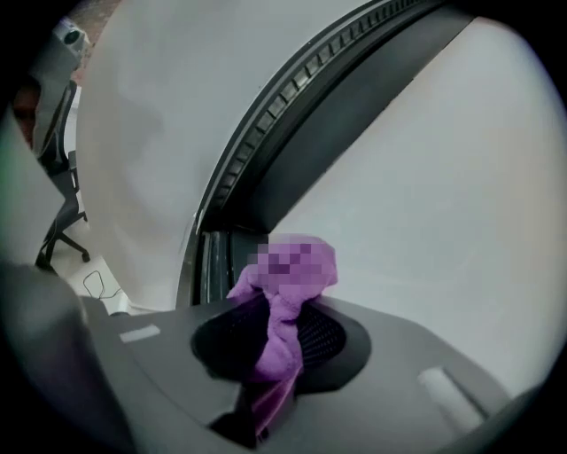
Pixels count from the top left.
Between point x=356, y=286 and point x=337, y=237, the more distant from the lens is point x=337, y=237.
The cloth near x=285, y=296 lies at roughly 8.4 cm from the camera.
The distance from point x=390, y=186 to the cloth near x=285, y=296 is 10.7 cm.
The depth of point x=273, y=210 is 15.0 cm.
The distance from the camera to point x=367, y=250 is 8.3 cm.
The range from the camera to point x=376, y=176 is 8.9 cm.
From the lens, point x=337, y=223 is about 10.6 cm away.
